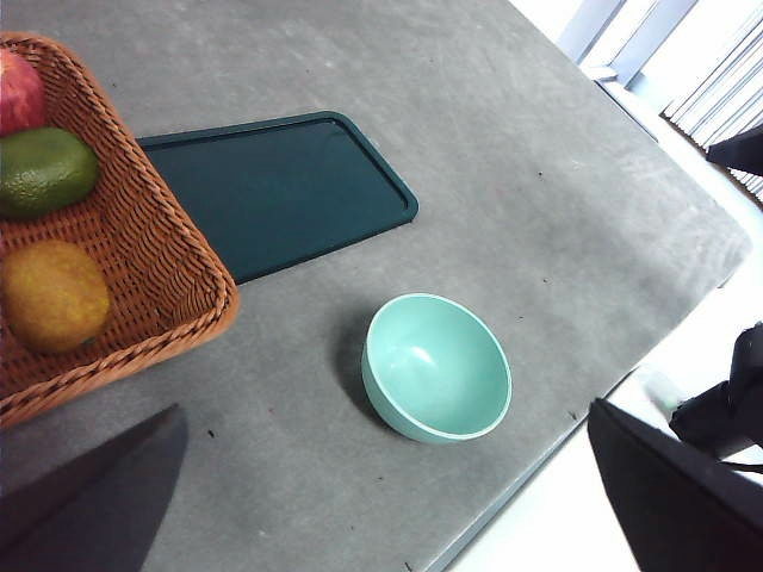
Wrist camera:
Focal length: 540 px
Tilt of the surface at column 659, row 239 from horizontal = 0 deg
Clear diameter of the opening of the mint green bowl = 11.3 cm
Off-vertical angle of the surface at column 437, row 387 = 67 deg
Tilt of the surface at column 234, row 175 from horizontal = 1 deg
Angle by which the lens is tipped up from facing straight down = 43 deg
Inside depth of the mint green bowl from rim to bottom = 4.9 cm
